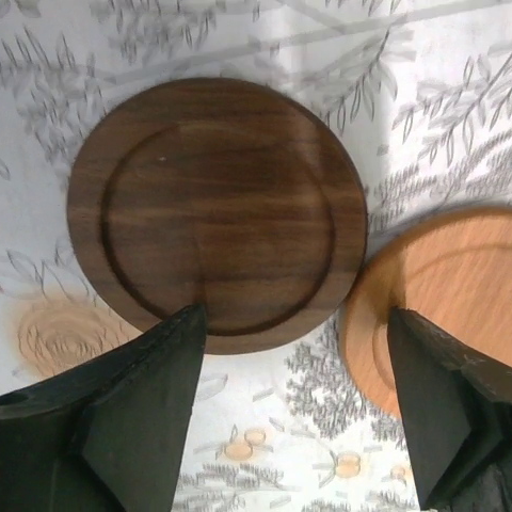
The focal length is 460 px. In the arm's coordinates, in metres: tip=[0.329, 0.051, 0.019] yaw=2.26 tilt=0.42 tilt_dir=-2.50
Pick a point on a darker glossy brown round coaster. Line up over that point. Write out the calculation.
Darker glossy brown round coaster: pixel (218, 208)
Spot straight below the gripper: (299, 314)
Gap right in the image ≈ -0.023 m
Gap up in the image ≈ 0.036 m
Image right, in the arm's axes = (cos(yaw), sin(yaw)) = (cos(2.26), sin(2.26)) = (-0.636, 0.772)
Image up, in the arm's axes = (-sin(yaw), cos(yaw)) = (-0.772, -0.636)
Move = gap right × image right + gap up × image up = -0.023 × (-0.636, 0.772) + 0.036 × (-0.772, -0.636) = (-0.013, -0.041) m
Goal = tip + move = (0.329, 0.051) + (-0.013, -0.041) = (0.316, 0.010) m
Distance to move = √((-0.013)² + (-0.041)²) = 0.043 m
Lined up before the move (within 0.02 m)? 0.043 ≥ 0.02, so no
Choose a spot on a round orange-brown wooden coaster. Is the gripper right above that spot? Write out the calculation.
Round orange-brown wooden coaster: pixel (488, 269)
Spot straight below the gripper: (299, 314)
Gap right in the image ≈ 0.060 m
Gap up in the image ≈ 0.016 m
Image right, in the arm's axes = (cos(yaw), sin(yaw)) = (cos(2.26), sin(2.26)) = (-0.636, 0.772)
Image up, in the arm's axes = (-sin(yaw), cos(yaw)) = (-0.772, -0.636)
Move = gap right × image right + gap up × image up = 0.060 × (-0.636, 0.772) + 0.016 × (-0.772, -0.636) = (-0.051, 0.036) m
Goal = tip + move = (0.329, 0.051) + (-0.051, 0.036) = (0.278, 0.087) m
Distance to move = √((-0.051)² + 0.036²) = 0.062 m
Lined up (within 0.02 m)? 0.062 ≥ 0.02, so no
